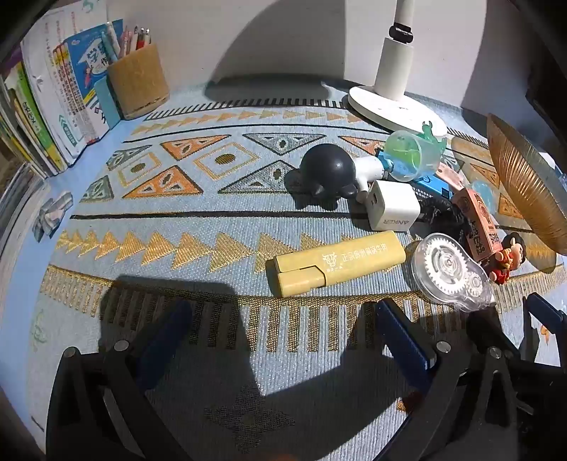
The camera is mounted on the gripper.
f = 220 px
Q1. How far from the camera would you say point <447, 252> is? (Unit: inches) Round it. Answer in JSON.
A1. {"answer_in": 4}

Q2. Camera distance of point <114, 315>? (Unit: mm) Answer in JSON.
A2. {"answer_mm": 104}

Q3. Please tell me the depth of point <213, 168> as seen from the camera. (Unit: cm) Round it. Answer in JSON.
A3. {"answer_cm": 18}

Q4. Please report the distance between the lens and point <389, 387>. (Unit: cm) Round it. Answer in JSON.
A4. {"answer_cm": 8}

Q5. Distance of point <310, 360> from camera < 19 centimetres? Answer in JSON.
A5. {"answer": true}

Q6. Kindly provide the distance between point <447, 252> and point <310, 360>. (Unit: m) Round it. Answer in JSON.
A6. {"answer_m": 0.11}

